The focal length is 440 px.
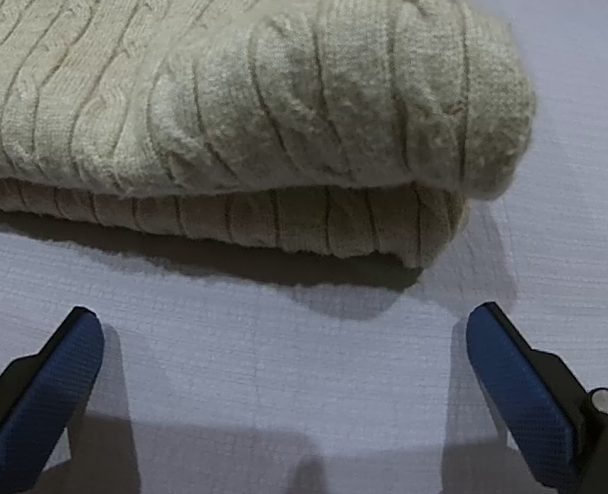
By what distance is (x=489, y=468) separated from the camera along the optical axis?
109 mm

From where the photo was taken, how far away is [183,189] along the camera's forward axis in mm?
99

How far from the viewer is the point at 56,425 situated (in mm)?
81

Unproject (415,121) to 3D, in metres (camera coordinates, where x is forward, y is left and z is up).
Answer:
(0.076, -0.021, 0.023)

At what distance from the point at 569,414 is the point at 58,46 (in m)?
0.177

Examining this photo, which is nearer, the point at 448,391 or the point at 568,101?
the point at 448,391

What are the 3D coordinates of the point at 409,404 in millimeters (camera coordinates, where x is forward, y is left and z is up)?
(117, -30, -46)

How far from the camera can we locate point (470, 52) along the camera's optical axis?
0.072 metres

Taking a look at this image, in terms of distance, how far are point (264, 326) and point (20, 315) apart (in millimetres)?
81

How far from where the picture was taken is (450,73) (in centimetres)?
7.2

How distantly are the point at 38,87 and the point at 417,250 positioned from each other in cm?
12.5

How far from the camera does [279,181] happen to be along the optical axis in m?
0.096

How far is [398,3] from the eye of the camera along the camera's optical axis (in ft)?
0.238

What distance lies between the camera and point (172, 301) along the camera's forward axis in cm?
12.7

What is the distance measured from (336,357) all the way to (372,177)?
5.7 cm

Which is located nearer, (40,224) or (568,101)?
(40,224)

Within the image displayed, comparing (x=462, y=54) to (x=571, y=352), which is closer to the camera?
(x=462, y=54)

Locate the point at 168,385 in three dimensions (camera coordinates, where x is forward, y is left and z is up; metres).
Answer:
(0.116, 0.038, -0.040)

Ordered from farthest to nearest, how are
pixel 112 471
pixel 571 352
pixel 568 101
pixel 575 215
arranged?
pixel 568 101
pixel 575 215
pixel 571 352
pixel 112 471

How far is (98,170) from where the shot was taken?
4.03 inches

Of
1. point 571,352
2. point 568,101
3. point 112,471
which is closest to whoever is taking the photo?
point 112,471

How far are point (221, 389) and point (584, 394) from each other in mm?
92

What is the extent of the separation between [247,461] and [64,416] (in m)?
0.050
